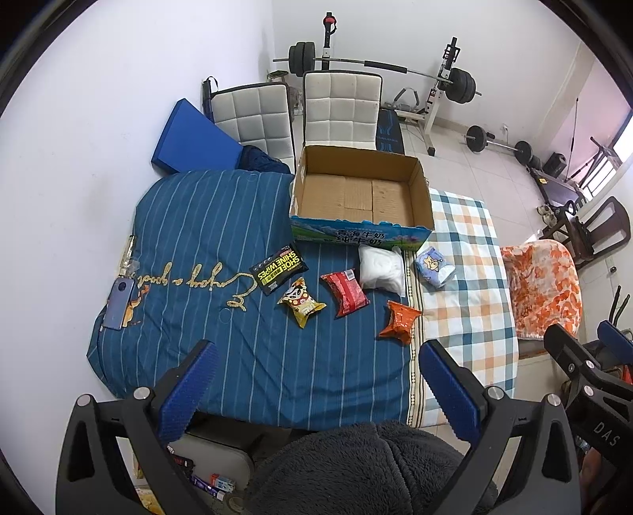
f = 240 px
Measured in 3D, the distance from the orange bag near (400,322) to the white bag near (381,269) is 0.126 metres.
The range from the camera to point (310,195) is 0.674 metres.
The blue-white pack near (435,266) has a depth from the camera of 0.554 metres.
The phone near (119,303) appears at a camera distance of 0.504 metres.
